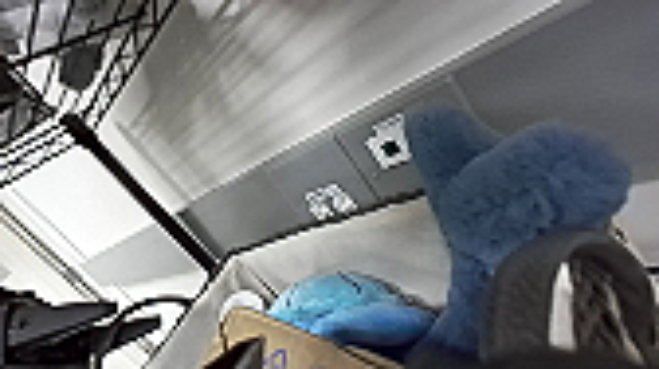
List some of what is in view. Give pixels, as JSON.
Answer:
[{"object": "dark blue plush", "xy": [519, 198]}]

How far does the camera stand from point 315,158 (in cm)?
37.0

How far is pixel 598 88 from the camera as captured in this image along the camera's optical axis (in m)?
0.21

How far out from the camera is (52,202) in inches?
40.78

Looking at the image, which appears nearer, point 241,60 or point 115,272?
point 241,60

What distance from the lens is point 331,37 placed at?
0.32 meters

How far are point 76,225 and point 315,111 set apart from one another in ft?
3.37

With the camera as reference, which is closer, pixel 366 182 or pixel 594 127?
pixel 594 127

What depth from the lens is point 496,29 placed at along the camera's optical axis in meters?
0.25

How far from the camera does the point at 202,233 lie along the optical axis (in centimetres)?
63.9

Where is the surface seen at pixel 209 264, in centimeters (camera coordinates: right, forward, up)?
(-20.4, 63.3, -14.3)

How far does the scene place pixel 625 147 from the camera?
0.22 metres

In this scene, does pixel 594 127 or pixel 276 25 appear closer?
pixel 594 127

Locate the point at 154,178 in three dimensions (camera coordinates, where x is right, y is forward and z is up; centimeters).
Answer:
(-32.2, 66.7, 1.8)

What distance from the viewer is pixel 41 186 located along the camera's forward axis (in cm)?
100.5

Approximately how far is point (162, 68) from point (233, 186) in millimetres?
189

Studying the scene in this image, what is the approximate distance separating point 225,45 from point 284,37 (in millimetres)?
86

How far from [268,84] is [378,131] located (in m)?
0.16
